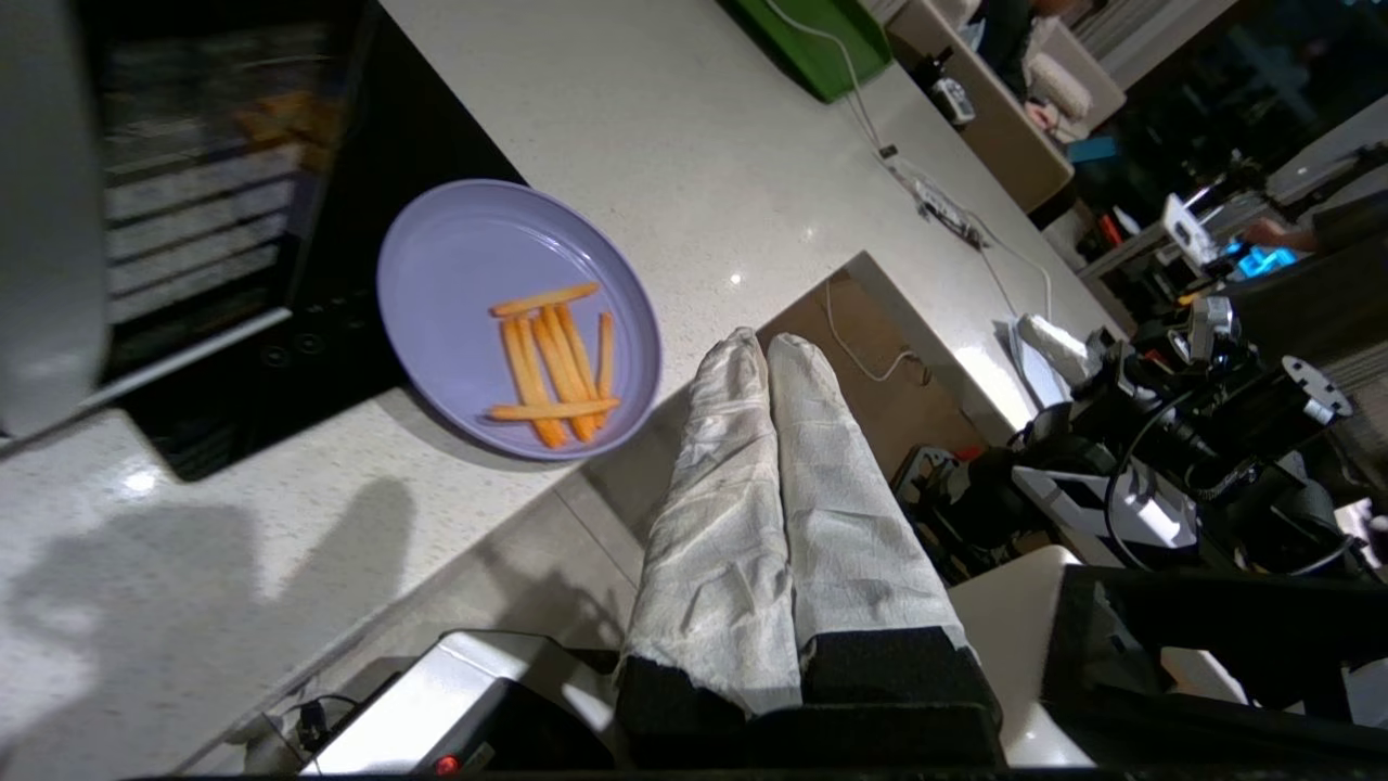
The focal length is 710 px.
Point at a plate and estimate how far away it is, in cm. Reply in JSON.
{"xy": [455, 270], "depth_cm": 43.8}
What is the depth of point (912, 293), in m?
0.87
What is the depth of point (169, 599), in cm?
29.5
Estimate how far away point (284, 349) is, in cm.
36.7
